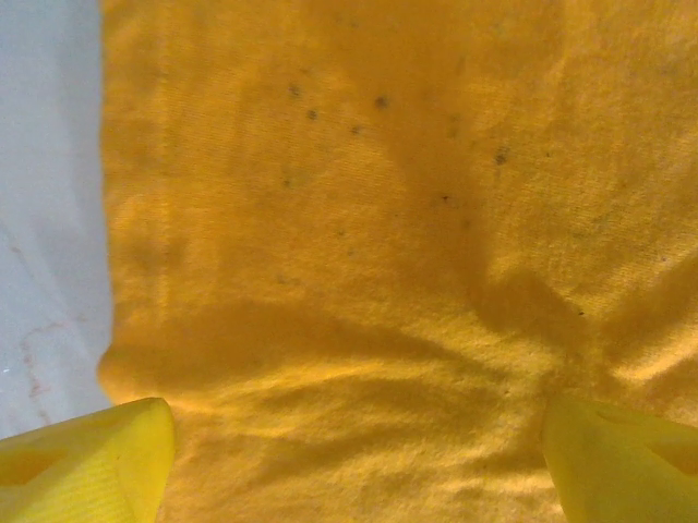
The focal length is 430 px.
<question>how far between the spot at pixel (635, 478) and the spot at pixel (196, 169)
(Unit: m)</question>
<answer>~0.111 metres</answer>
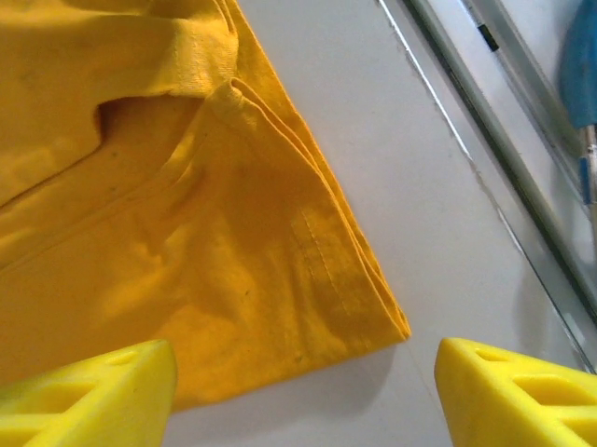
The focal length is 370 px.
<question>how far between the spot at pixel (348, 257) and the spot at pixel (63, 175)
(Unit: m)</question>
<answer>~0.142 metres</answer>
